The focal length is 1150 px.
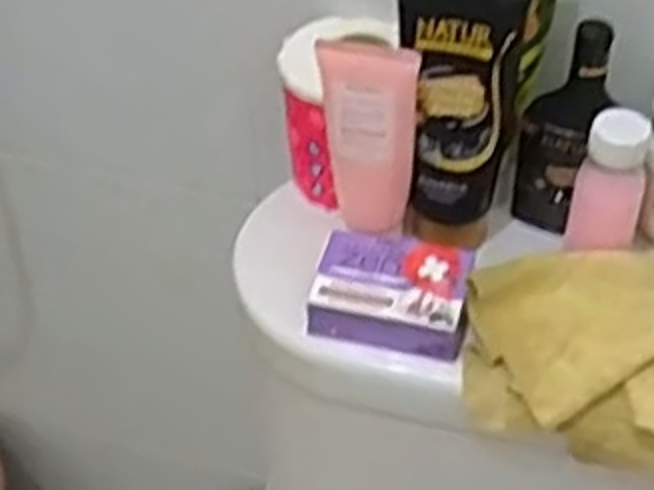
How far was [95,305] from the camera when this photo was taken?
101.3 cm

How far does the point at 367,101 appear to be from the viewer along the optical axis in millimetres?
650

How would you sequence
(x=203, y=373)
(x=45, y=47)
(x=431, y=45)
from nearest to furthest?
(x=431, y=45) → (x=45, y=47) → (x=203, y=373)

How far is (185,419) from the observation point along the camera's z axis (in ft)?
3.50

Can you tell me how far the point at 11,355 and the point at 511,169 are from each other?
2.100ft

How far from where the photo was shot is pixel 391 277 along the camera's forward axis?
67.9 centimetres

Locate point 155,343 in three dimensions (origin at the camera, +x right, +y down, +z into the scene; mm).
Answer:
(-153, 87, 1021)

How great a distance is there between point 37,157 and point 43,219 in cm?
5.9

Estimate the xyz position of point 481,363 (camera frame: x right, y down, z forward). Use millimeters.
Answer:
(89, 68, 664)

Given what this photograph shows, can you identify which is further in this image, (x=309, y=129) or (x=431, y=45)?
(x=309, y=129)

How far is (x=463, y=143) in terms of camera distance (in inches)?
26.37

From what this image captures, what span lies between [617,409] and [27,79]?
1.787 feet

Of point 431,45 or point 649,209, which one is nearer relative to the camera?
point 431,45

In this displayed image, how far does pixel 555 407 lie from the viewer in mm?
641

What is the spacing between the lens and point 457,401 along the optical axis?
2.228 feet

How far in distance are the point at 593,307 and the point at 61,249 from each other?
0.52 meters

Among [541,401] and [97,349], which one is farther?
[97,349]

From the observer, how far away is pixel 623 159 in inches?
25.61

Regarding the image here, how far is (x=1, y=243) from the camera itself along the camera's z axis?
1063 mm

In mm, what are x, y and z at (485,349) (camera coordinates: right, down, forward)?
(91, 60, 662)

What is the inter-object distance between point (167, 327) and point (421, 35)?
1.503 feet

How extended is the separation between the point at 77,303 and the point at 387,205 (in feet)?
1.42

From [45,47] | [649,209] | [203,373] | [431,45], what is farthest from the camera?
[203,373]
